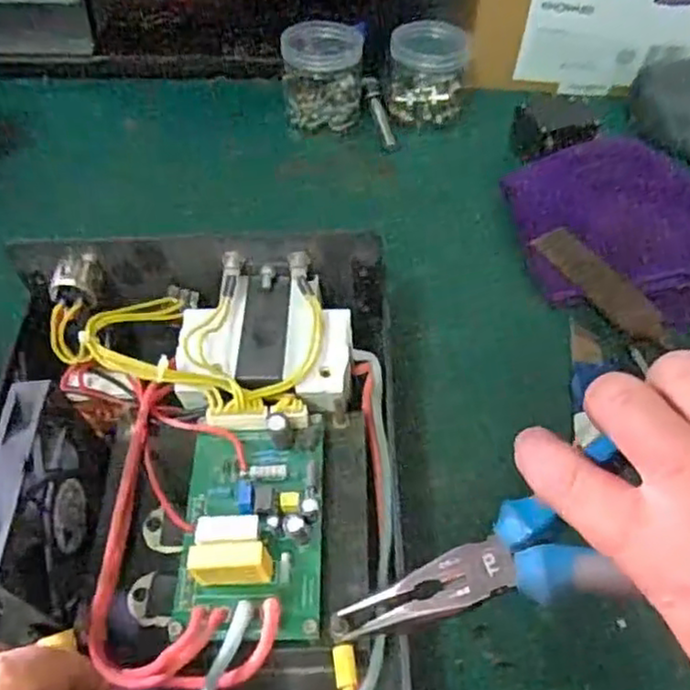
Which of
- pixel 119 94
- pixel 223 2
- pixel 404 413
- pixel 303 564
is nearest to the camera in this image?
pixel 303 564

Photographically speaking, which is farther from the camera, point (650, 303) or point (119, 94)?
point (119, 94)

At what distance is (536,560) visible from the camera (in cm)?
22.4

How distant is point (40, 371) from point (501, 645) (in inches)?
9.78

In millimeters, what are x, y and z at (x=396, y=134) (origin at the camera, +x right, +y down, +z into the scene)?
(42, -169, 558)

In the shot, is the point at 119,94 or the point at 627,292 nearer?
the point at 627,292

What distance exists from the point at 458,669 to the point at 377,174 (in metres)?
0.355

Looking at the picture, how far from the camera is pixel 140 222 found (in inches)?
19.25

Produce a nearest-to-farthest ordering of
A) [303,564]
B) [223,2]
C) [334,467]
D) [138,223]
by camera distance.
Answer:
1. [303,564]
2. [334,467]
3. [138,223]
4. [223,2]

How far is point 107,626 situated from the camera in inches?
9.91

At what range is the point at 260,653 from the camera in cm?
22.8

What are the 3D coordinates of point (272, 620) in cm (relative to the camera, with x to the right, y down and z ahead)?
(-2.4, 9.2, 23.2)

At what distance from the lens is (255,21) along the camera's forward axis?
611 mm

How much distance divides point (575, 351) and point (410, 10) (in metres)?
0.346

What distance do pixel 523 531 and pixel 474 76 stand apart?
49.0cm

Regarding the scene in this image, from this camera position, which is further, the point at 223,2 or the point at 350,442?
the point at 223,2

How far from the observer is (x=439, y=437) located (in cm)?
37.1

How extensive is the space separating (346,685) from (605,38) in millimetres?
545

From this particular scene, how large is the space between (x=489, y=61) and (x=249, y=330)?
41.9cm

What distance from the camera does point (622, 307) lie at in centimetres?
42.7

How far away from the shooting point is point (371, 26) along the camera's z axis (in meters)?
0.595

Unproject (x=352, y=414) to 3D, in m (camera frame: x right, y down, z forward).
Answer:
(0.003, 0.030, 0.304)

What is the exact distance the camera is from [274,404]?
0.938 ft
